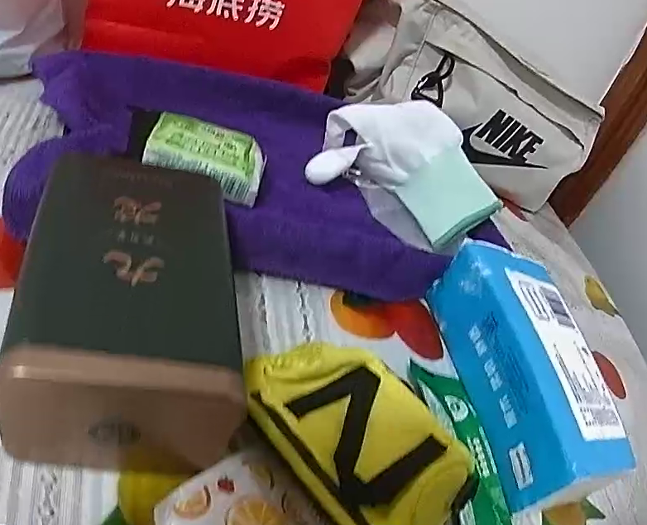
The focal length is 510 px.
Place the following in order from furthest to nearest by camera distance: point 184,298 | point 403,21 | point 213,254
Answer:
1. point 403,21
2. point 213,254
3. point 184,298

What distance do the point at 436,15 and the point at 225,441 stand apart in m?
0.461

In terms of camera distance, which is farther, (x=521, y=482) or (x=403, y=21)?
(x=403, y=21)

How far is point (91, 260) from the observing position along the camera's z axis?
161 millimetres

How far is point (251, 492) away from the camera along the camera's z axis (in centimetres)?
18.5

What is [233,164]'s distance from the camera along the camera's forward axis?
309mm

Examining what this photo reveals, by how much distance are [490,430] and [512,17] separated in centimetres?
56.2

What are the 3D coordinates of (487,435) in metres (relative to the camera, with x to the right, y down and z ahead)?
(0.099, 0.093, 0.274)

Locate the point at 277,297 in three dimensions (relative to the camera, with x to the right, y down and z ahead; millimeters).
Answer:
(-25, 19, 281)

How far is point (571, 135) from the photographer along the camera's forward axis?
575 millimetres

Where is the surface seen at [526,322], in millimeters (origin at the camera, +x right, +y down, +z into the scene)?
(119, 28, 279)

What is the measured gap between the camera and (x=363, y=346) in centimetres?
28.5

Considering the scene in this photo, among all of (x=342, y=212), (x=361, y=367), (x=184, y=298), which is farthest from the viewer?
(x=342, y=212)

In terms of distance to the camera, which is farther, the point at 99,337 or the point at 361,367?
the point at 361,367

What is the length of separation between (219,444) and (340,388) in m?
0.071

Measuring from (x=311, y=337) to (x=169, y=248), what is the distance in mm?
114

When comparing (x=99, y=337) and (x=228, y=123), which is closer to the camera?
(x=99, y=337)

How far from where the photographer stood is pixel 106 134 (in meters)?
0.272

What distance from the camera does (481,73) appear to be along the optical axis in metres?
0.491

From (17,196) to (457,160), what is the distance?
1.013 feet

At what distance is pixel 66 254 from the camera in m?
0.159

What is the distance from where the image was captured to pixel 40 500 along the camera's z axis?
0.147 meters

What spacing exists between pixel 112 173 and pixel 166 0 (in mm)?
266
